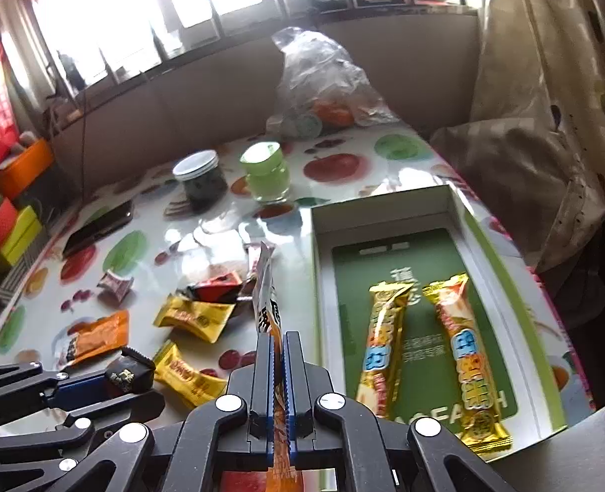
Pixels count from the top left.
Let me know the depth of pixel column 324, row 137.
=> approx. 20.5 inches
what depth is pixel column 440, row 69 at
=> approx. 21.9 inches
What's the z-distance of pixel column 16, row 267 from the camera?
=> approx. 17.0 inches
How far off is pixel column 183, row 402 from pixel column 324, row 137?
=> approx. 18.3 inches
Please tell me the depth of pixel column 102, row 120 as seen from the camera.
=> approx. 22.9 inches
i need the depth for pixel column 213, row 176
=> approx. 16.7 inches
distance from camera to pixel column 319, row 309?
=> approx. 8.9 inches
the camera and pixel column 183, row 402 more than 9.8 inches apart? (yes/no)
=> no
